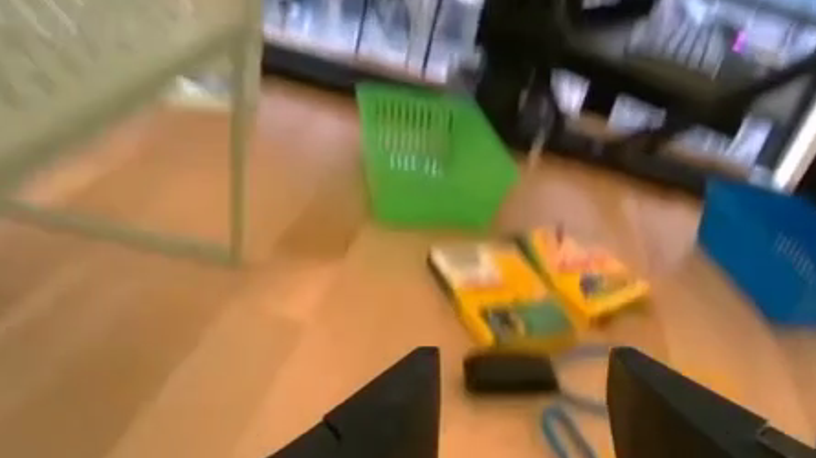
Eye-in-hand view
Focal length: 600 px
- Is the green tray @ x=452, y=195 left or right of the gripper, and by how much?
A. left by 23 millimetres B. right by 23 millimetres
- A
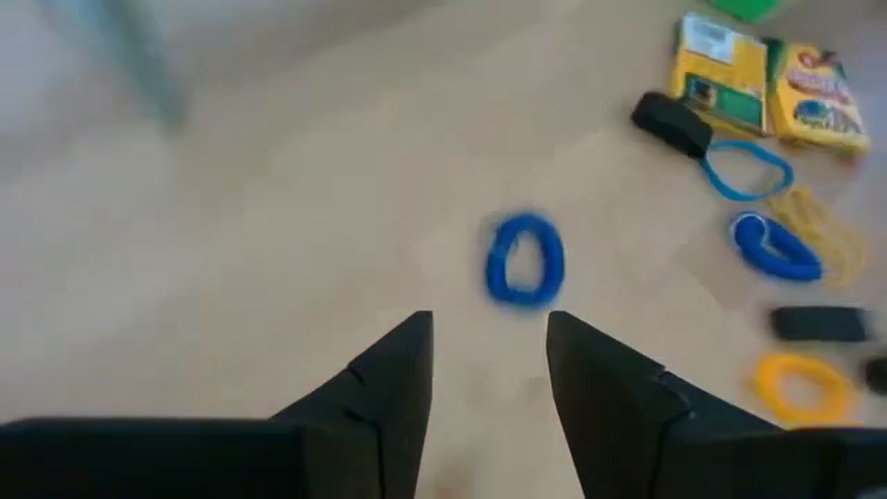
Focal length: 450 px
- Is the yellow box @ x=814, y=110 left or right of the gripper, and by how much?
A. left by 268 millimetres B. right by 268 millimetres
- B
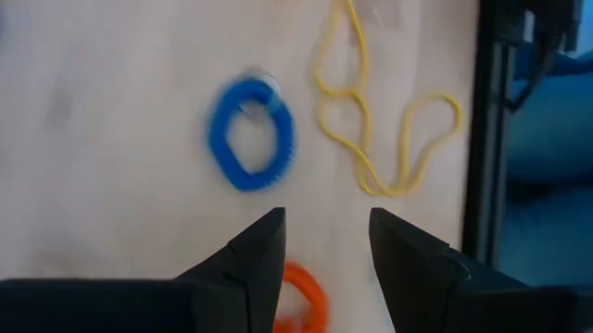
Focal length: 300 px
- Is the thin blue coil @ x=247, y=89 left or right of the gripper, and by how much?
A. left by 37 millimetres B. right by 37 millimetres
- A
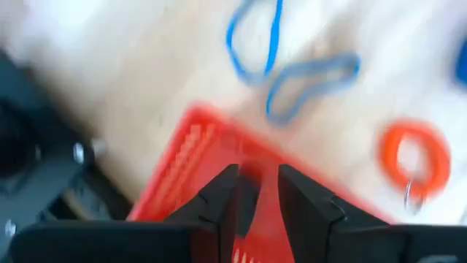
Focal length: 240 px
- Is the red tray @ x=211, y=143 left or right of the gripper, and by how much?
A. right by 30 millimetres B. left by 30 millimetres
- B
